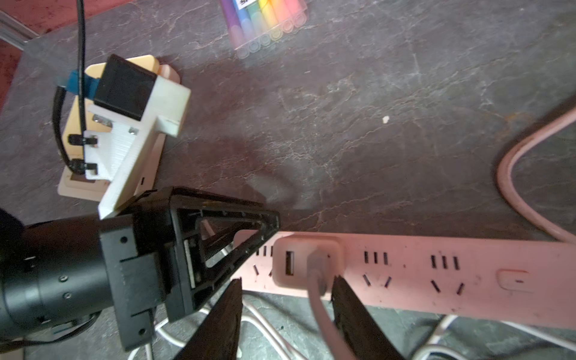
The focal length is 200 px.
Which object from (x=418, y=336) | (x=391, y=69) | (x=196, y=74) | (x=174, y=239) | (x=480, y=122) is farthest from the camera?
(x=196, y=74)

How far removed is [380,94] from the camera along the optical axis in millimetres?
200

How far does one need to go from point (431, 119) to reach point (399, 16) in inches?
4.54

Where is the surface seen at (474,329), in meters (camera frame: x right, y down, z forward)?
(0.135, 0.101, 0.143)

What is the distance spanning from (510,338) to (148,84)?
0.282m

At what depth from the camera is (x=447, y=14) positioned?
0.201 metres

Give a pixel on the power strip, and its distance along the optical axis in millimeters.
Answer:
[436, 274], 129 millimeters

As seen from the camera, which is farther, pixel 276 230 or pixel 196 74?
pixel 196 74

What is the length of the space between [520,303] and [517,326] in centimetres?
4.0

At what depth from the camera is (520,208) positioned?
14.7 cm

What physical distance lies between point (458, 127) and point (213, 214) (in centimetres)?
21.1

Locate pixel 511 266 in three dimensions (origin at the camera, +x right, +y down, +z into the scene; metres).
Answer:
(0.135, 0.050, 0.120)

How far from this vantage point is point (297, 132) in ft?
0.700

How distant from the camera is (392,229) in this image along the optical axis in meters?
0.169

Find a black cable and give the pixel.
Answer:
[82,37]

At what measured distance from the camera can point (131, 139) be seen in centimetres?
12.7

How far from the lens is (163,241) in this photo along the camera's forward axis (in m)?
0.116

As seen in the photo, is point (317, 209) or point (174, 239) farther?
point (317, 209)

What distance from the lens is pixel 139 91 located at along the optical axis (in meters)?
0.121
